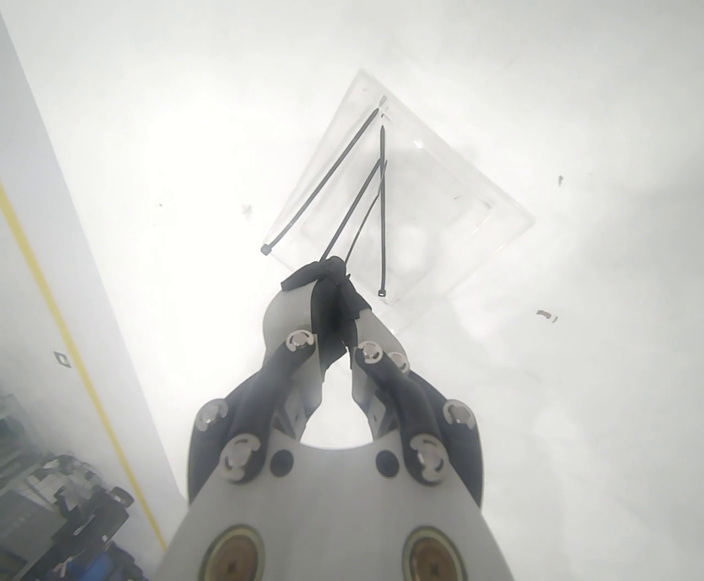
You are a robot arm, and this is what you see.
<question>Of the spot at pixel <122, 516> and the spot at pixel <565, 113>, which has the smaller depth?
A) the spot at pixel <565, 113>
B) the spot at pixel <122, 516></question>
<answer>A) the spot at pixel <565, 113></answer>
<question>distance from camera to the spot at pixel <612, 577>?
A) 41.2 cm
B) 21.6 cm</question>
<answer>B) 21.6 cm</answer>
<question>Report the point-to-point distance between the spot at pixel <565, 113> and the spot at pixel <76, 102>.
A) 17.5 cm
B) 32.0 cm
C) 9.6 cm
D) 58.5 cm</question>
<answer>B) 32.0 cm</answer>
<question>In this picture, how far from the camera is the spot at pixel <120, 531>?
A) 1335.9 cm
B) 302.9 cm
C) 636.1 cm
D) 144.2 cm</question>
<answer>B) 302.9 cm</answer>
<question>Distance of the spot at pixel <47, 481> from the lens?
A) 68.2 cm
B) 34.2 cm
C) 135.7 cm
D) 270.3 cm</question>
<answer>D) 270.3 cm</answer>
